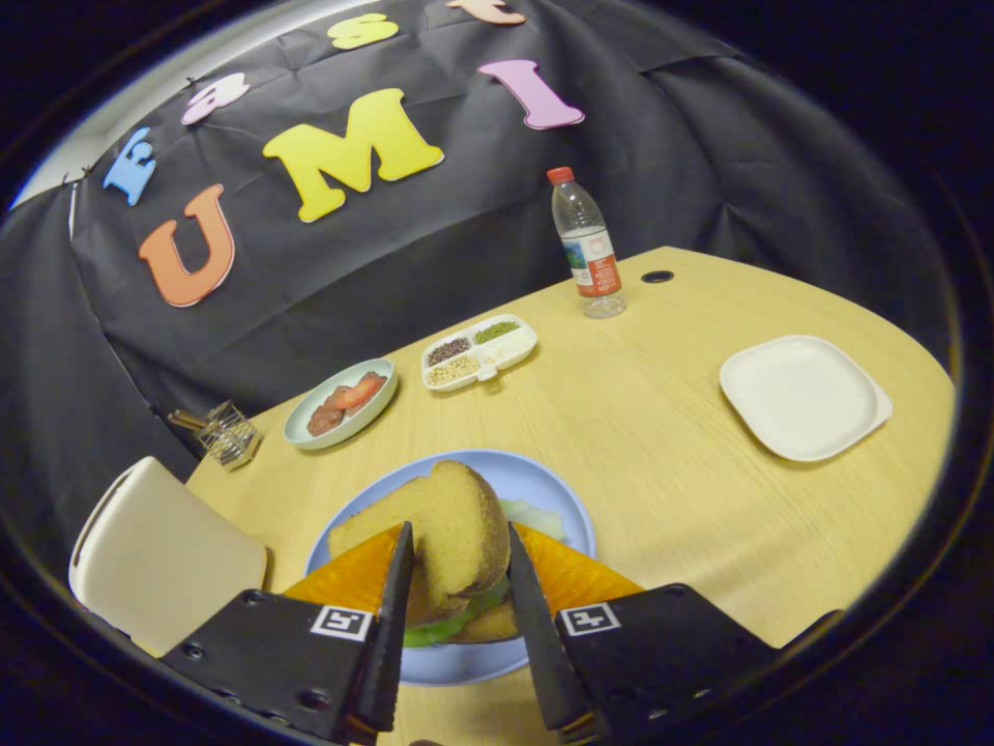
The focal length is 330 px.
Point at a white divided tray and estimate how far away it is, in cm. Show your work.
Position in the image: (504, 350)
Edge pixels: (421, 378), (531, 329)
Apparent span = sqrt((531 - 421)^2 + (378 - 329)^2) = 120 px
Real span ≈ 16.9 cm
Depth = focal length * real span / apparent span = 330 * 16.9 / 120 = 46.5 cm
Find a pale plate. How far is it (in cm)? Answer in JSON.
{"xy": [307, 441], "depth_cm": 38.6}
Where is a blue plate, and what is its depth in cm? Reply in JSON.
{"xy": [532, 490], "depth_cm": 20.2}
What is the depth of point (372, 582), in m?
0.087
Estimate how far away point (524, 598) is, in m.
0.079
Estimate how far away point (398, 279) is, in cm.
69.6
